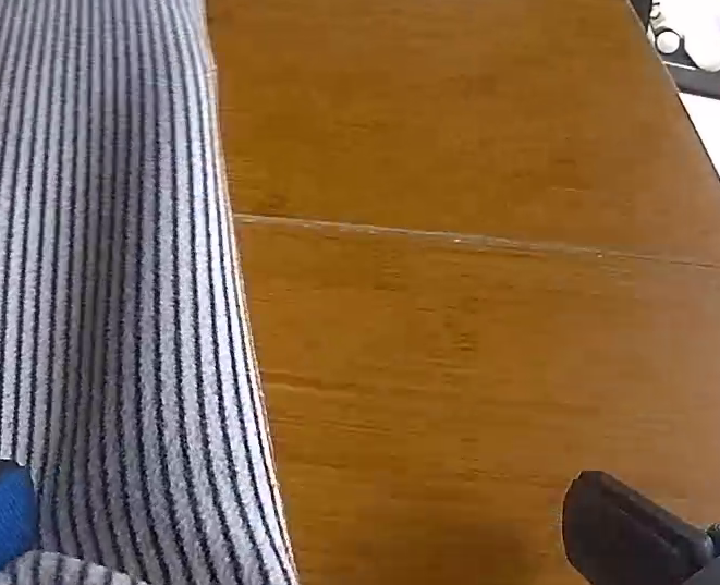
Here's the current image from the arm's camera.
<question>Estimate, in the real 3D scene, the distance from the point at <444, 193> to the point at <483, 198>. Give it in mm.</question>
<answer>12 millimeters.</answer>
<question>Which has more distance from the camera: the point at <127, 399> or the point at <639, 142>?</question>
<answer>The point at <639, 142>.</answer>
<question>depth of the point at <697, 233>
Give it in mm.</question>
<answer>242 millimeters.</answer>
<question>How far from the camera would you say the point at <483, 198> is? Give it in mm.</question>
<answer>251 millimeters.</answer>
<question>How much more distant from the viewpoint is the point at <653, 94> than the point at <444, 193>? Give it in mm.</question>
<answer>67 millimeters.</answer>
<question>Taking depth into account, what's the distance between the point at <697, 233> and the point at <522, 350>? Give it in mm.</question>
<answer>86 millimeters.</answer>
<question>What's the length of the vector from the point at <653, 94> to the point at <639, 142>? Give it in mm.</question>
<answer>46 millimeters.</answer>
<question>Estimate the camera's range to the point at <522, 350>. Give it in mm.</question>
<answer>200 millimeters.</answer>
